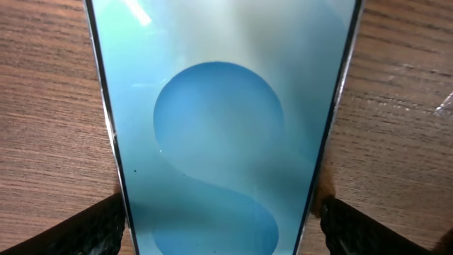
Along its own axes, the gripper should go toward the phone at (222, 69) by 0.0 in left and 2.3 in up.
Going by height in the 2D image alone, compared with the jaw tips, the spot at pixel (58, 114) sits higher.
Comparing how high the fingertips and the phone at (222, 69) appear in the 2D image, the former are lower.
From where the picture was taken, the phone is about 2.7 in away.
